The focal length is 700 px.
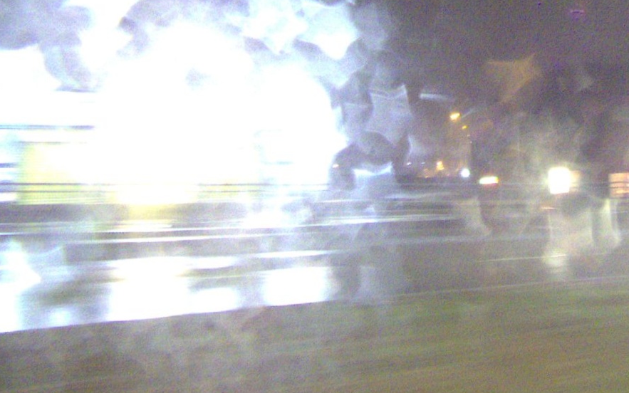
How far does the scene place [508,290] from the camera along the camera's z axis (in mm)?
7737

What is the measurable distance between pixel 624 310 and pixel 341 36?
11.8 m

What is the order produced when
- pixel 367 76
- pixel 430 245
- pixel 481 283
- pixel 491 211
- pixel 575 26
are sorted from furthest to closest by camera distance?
pixel 491 211 > pixel 367 76 > pixel 430 245 > pixel 481 283 > pixel 575 26

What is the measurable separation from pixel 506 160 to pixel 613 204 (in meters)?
19.1

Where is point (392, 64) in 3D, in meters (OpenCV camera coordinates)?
(1.99, -3.21, 17.61)

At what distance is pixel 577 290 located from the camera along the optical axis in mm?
7665

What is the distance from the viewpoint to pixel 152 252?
13517 millimetres

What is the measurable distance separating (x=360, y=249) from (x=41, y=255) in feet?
19.8

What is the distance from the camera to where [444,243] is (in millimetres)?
15883

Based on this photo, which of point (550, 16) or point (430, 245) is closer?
point (550, 16)

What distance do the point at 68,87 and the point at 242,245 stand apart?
1658cm

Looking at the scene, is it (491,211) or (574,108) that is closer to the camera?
(491,211)

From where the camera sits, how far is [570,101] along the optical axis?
32.2 metres

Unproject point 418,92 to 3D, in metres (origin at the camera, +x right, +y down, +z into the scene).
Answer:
(2.61, -2.50, 17.26)

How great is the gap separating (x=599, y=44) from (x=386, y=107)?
11291mm

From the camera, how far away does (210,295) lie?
8.67m

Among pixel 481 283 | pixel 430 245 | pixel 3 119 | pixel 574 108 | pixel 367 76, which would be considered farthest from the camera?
pixel 574 108

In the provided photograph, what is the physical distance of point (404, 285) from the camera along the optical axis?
314 inches

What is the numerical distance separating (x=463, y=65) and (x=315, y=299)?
34.4 feet

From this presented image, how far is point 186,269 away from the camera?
11581mm

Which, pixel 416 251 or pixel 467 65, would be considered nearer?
pixel 416 251

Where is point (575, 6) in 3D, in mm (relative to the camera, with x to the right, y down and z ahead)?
(2595, -1823, 6639)

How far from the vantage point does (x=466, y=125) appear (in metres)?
17.0
